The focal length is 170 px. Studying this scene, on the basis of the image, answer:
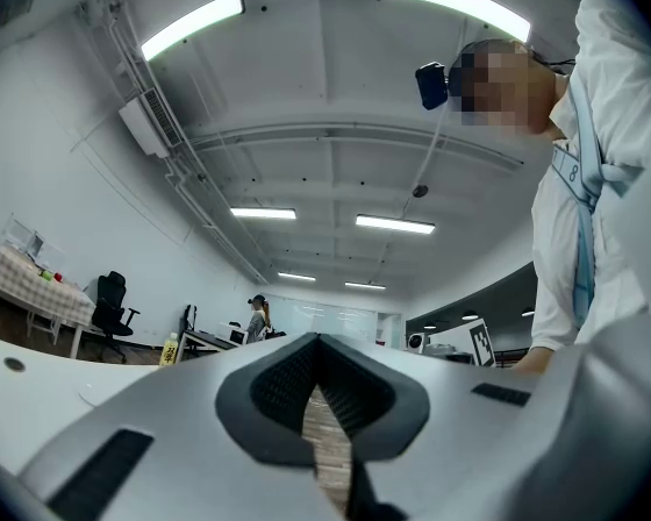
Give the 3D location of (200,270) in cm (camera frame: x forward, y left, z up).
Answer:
(370.7, 303.3, -26.4)

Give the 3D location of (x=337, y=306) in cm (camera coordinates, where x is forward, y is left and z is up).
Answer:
(613.7, -43.8, -163.5)

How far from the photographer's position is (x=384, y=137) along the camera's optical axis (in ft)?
6.869

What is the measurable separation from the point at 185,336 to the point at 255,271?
11.553 feet

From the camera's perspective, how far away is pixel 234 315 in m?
5.308

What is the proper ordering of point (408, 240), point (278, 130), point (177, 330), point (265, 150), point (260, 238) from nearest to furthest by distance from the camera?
point (278, 130)
point (265, 150)
point (177, 330)
point (408, 240)
point (260, 238)

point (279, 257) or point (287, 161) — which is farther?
point (279, 257)

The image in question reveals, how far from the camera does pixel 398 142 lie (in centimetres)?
202.0

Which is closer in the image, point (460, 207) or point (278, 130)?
point (278, 130)

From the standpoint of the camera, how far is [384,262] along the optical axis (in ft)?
18.941

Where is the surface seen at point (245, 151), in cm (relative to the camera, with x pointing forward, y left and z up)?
(258.4, 138.3, 190.4)

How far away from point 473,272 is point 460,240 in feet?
3.160

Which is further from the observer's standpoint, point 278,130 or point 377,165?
point 377,165

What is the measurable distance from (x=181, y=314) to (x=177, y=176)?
9.611ft

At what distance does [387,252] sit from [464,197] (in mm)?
2749

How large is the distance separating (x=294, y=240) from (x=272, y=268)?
184.4 cm

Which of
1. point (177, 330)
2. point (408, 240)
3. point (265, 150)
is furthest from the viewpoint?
point (408, 240)

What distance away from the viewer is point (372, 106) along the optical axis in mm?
1664

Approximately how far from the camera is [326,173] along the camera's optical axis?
293.8 centimetres

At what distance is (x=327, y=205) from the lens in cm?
372.4

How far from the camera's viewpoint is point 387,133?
6.654ft

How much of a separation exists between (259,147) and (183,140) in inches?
47.81

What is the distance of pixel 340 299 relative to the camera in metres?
6.239
